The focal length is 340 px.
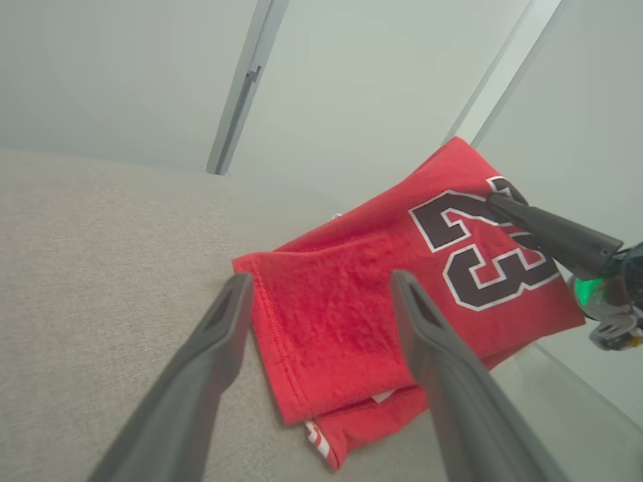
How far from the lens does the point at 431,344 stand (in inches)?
2.90

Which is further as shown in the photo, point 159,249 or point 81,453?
point 159,249

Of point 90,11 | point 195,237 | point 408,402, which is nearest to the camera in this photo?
point 408,402

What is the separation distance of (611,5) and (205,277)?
4.633 feet

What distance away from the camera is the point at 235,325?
86 millimetres

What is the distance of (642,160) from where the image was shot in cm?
96.3

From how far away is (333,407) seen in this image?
0.732ft

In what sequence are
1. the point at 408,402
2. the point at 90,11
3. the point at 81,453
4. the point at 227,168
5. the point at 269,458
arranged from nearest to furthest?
the point at 81,453 → the point at 269,458 → the point at 408,402 → the point at 90,11 → the point at 227,168

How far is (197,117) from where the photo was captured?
0.75 meters

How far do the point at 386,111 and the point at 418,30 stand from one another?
0.23 metres

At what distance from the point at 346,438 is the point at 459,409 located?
0.606ft

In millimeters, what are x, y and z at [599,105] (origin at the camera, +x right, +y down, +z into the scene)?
(859, -420, 1033)

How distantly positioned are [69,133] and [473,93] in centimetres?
126.4

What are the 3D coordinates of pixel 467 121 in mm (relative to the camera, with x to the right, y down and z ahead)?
(553, -450, 1304)

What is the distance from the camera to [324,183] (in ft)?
3.63

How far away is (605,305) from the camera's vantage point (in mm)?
194

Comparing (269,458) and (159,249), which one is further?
(159,249)

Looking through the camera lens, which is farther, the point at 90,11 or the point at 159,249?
the point at 90,11

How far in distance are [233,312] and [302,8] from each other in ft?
2.67

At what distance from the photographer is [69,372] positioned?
0.557 feet

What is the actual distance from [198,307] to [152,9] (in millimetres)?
587

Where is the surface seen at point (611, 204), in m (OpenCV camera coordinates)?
(0.892, -0.115, 1.019)

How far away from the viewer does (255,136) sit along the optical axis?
2.836 feet
